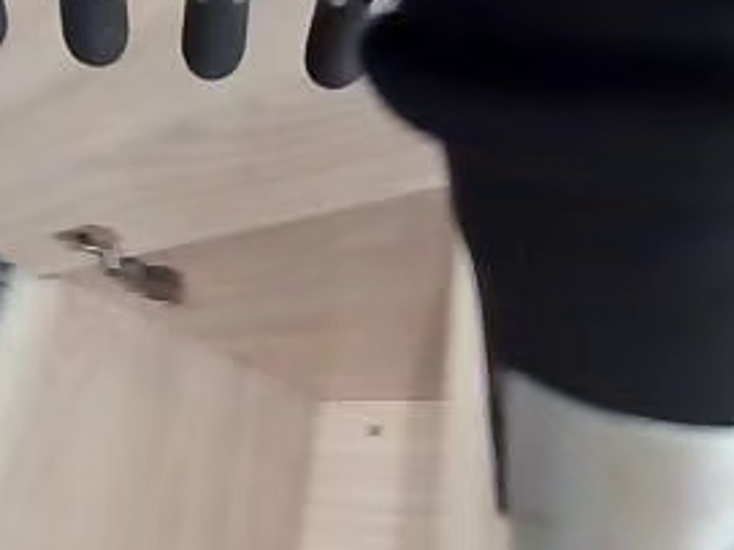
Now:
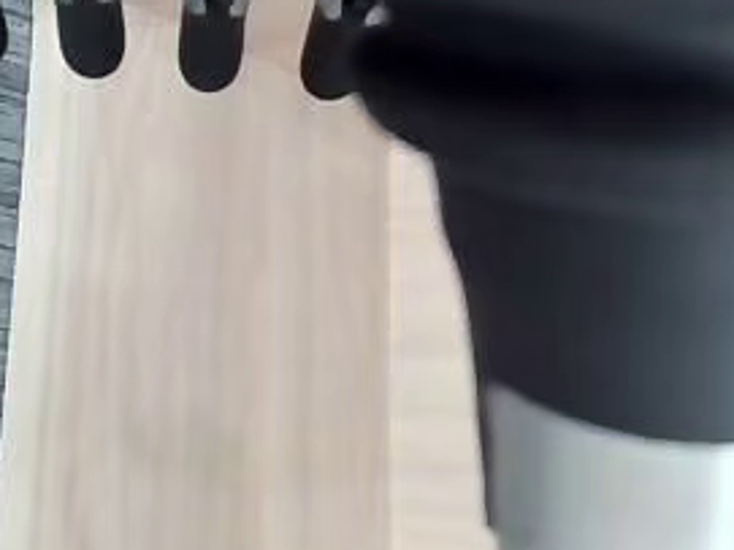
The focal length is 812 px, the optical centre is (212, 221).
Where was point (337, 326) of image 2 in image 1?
out of view
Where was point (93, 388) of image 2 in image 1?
out of view
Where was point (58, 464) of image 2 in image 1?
out of view
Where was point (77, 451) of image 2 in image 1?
out of view
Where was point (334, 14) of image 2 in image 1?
on the gripper
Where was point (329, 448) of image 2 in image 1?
out of view
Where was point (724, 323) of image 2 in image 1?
on the gripper
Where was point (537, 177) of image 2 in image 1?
on the gripper
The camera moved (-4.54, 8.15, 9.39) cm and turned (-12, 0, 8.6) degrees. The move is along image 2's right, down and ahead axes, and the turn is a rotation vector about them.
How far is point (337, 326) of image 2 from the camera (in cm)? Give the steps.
Same point in image 1: out of view, so can't triangulate
Depth by eye ≈ 67.8 cm
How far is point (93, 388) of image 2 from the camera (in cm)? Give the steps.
Same point in image 1: out of view, so can't triangulate
Depth by eye ≈ 52.3 cm
